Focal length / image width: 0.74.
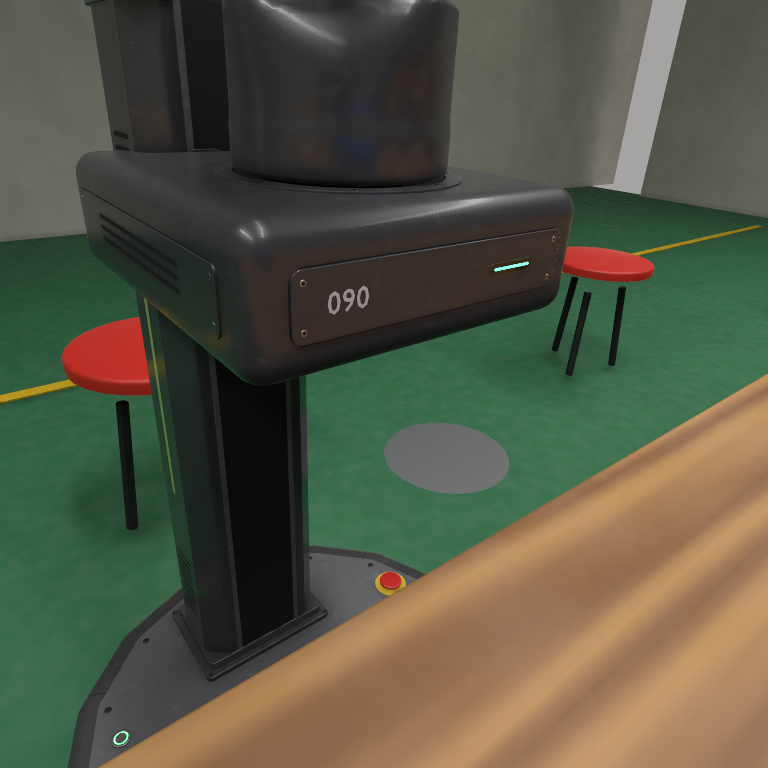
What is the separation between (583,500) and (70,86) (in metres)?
4.146

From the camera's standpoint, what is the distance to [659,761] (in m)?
0.151

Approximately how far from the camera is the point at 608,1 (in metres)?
5.980

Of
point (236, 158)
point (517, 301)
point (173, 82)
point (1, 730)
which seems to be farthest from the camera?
point (1, 730)

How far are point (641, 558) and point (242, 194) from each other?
256 mm

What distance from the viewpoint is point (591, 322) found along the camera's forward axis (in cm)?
272.0

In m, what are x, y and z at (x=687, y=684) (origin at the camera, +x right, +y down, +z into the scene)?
(0.090, 0.089, 0.172)

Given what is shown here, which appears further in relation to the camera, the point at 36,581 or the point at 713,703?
the point at 36,581

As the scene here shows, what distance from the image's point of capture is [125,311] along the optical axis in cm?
257.1

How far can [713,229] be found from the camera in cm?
490.3

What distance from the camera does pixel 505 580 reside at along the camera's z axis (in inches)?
8.08

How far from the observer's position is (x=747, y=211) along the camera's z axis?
5.654 m

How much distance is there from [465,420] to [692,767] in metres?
1.712

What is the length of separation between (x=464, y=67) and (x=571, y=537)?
5754 mm

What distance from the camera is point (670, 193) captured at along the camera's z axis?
618.0 centimetres

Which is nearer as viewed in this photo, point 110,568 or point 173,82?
point 173,82

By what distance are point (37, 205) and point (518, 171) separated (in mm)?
4530

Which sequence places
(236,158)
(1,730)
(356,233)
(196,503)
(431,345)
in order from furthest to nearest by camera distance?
(431,345)
(1,730)
(196,503)
(236,158)
(356,233)

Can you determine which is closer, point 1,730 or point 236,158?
point 236,158

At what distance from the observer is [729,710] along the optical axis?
165 mm

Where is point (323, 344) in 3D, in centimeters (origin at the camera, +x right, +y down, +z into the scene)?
(-3.2, -2.1, 30.4)

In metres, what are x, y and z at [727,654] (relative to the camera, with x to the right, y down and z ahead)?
(0.108, 0.085, 0.182)

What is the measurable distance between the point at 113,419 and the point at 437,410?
1010mm
